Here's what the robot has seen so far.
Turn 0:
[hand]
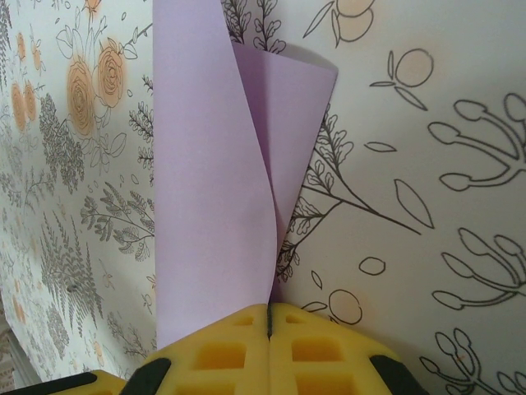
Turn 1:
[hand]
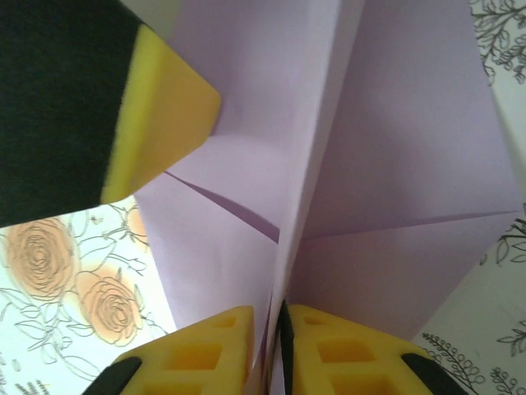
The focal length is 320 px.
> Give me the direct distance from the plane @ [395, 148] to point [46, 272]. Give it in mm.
About 142 millimeters.
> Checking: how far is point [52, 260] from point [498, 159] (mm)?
Around 160 millimeters.
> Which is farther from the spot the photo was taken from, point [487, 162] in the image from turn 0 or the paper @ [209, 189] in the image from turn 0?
The paper @ [209, 189] in the image from turn 0, I'd say.
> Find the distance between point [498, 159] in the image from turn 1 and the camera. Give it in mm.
Its depth is about 81 millimeters.
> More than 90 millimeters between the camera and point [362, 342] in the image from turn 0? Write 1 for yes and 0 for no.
0
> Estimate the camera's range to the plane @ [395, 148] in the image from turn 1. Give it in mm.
Around 88 millimeters.
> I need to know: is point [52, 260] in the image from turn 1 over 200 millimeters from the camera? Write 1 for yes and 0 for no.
0
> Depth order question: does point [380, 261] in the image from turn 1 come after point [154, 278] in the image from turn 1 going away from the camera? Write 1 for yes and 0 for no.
0
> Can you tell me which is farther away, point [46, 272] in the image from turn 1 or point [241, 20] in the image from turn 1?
Point [46, 272] in the image from turn 1 is the farther one.
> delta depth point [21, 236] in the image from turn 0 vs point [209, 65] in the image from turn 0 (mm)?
Roughly 260 millimeters farther from the camera.
